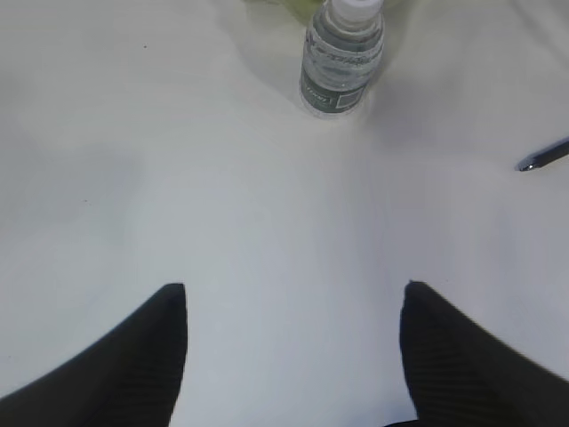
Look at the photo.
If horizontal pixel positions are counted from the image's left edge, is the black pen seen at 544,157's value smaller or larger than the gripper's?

Larger

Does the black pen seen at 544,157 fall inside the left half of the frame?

No

